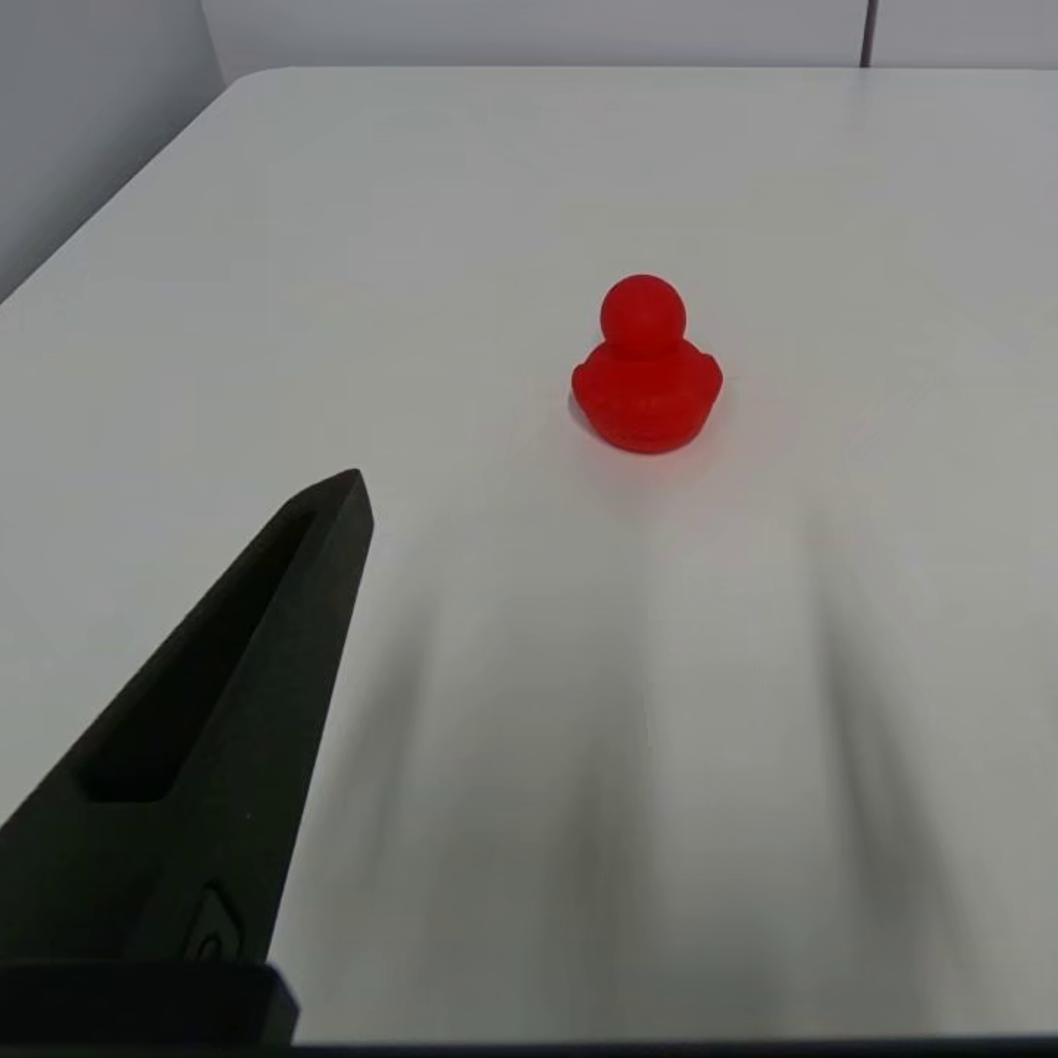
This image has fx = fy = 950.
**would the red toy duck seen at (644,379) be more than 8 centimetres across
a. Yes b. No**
b

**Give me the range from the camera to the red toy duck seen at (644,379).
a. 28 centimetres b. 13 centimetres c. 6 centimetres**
a

